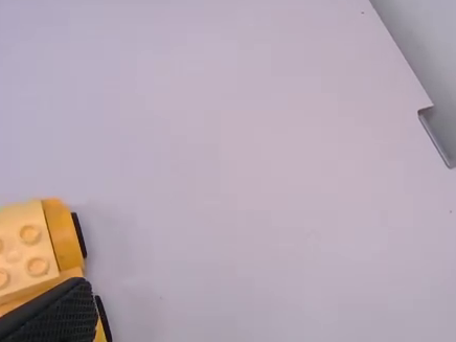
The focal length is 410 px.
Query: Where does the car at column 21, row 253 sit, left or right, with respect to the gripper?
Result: left
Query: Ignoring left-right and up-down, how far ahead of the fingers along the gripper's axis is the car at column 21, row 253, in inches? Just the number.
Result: 3.1
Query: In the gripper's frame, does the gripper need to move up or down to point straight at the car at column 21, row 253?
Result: down
